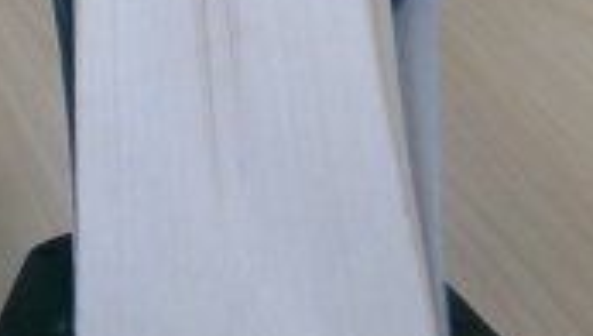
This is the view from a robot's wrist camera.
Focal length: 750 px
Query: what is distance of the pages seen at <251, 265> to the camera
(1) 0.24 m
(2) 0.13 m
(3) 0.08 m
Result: (3) 0.08 m
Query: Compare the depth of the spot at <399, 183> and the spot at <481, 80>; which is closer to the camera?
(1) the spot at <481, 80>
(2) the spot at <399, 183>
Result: (2) the spot at <399, 183>
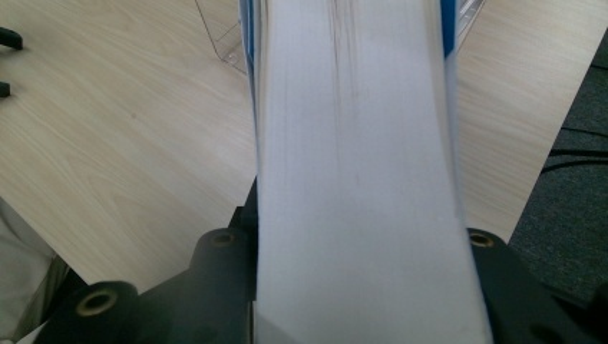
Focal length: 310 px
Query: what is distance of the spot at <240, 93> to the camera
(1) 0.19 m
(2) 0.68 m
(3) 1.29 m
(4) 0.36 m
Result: (4) 0.36 m
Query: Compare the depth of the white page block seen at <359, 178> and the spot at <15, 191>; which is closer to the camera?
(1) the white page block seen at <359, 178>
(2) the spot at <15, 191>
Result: (1) the white page block seen at <359, 178>
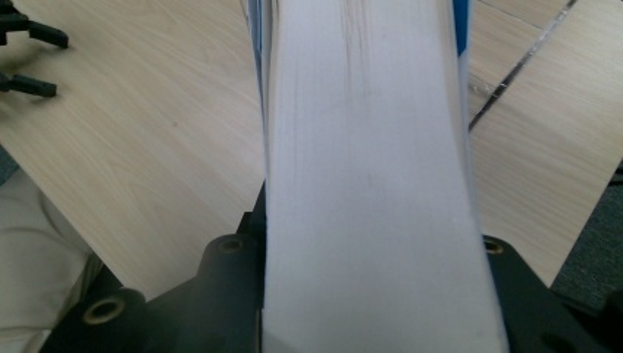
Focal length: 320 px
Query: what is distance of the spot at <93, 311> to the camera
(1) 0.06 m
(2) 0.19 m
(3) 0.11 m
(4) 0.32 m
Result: (1) 0.06 m
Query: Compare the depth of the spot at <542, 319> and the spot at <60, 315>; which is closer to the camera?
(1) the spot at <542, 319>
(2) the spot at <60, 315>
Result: (1) the spot at <542, 319>
